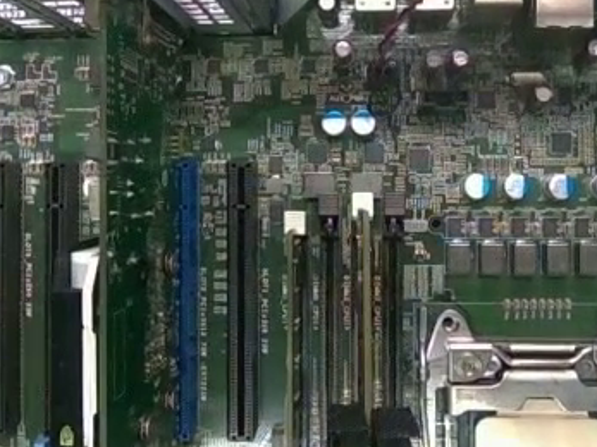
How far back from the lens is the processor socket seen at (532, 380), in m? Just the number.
0.217
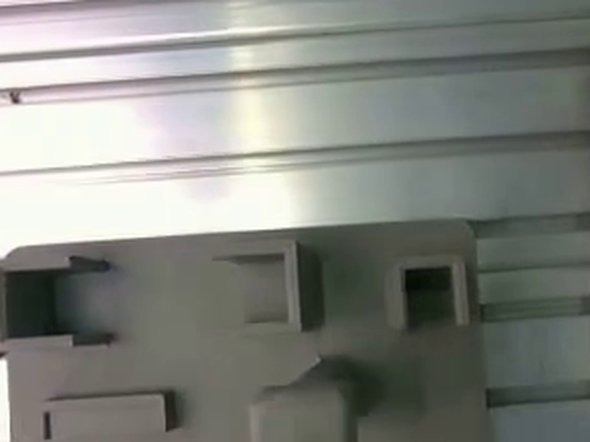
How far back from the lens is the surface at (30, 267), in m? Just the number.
0.335
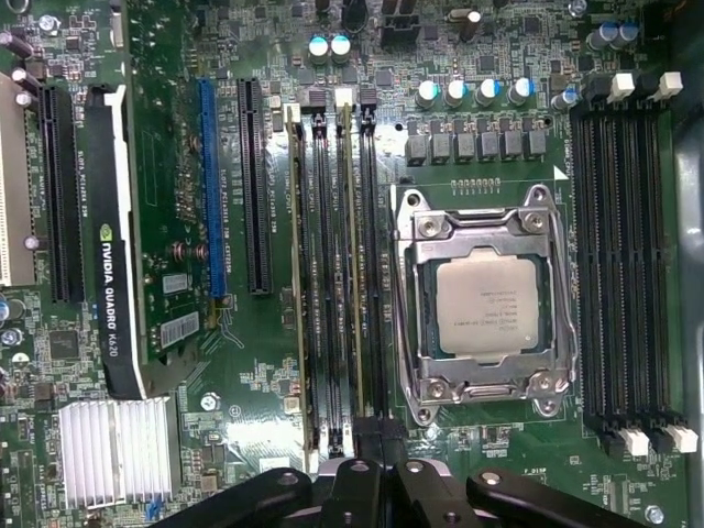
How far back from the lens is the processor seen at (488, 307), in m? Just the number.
0.185
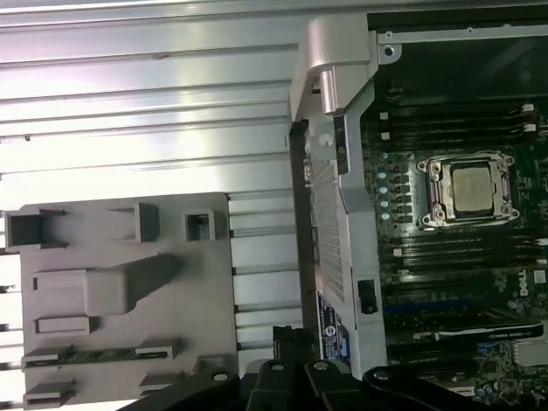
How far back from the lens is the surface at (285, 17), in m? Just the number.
0.377
